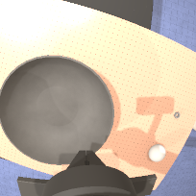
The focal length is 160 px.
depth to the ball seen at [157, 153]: 0.320 meters
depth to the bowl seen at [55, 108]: 0.300 meters
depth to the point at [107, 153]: 0.345 meters
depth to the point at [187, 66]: 0.311 meters
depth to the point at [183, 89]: 0.324 meters
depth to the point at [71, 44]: 0.274 meters
